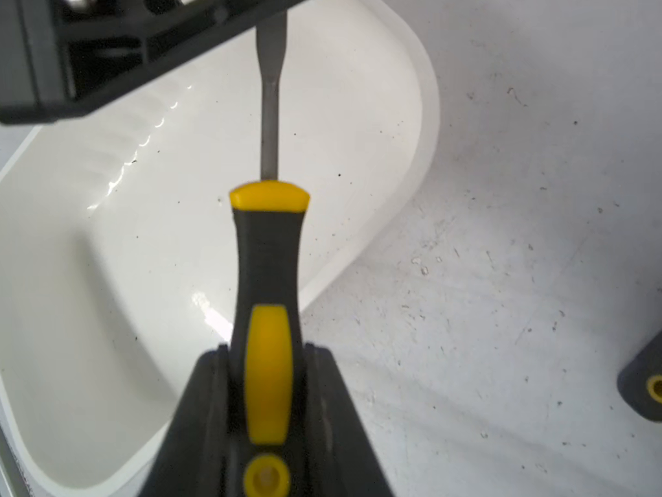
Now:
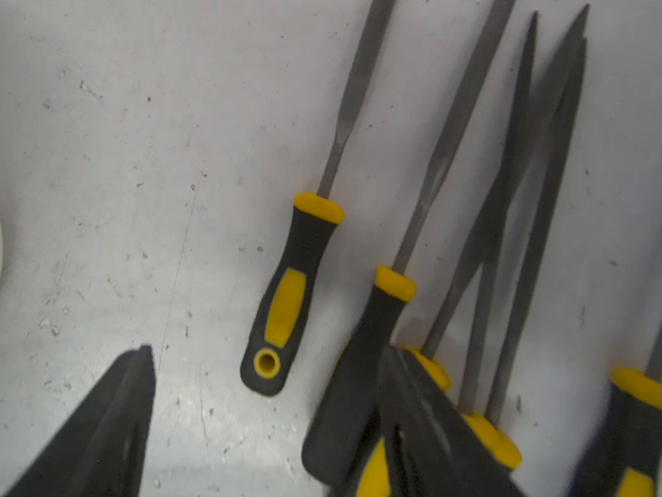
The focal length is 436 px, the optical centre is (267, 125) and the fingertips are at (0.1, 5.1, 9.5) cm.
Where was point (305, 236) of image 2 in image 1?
out of view
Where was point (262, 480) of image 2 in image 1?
[597, 488]
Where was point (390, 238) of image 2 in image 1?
out of view
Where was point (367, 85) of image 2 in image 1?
out of view
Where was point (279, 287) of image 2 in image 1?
out of view
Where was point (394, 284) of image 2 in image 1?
out of view
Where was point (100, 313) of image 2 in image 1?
[471, 275]
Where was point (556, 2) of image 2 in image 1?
out of view
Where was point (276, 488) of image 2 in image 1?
out of view
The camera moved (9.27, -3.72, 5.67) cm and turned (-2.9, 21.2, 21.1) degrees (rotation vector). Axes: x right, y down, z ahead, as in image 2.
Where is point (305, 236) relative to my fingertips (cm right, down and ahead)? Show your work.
Same point in image 1: out of view, so can't triangulate
Depth by eye ≈ 14.2 cm
Right of the camera ≈ 1.2 cm
Down from the camera ≈ 3.4 cm
Offset = (right, down, depth) - fingertips = (1.2, 3.4, 14.2) - (0.1, 5.1, 9.5) = (1.1, -1.7, 4.7) cm
Between the fingers? no
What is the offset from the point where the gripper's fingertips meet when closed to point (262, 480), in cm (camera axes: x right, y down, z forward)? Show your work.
Same point in image 1: (597, 488)
Lens distortion: small
Corrected for the turn = (597, 488) rotated by (2.9, -21.2, -21.1) degrees = (463, 302)
Shift in x = 463 - 262 = 201 px
Pixels from centre = 463 - 267 = 196 px
Depth = (focal length × move right - pixels from centre × move ahead) / shift = (436 × 9.27 - 196 × 5.67) / 201 = (4041.72 - 1111.32) / 201 = 2930.4 / 201 = 14.6 cm
Right of the camera ≈ -0.2 cm
Down from the camera ≈ 11.1 cm
Offset = (right, down, depth) - fingertips = (-0.2, 11.1, 14.6) - (0.1, 5.1, 9.5) = (-0.3, 6.0, 5.1) cm
Between the fingers? no
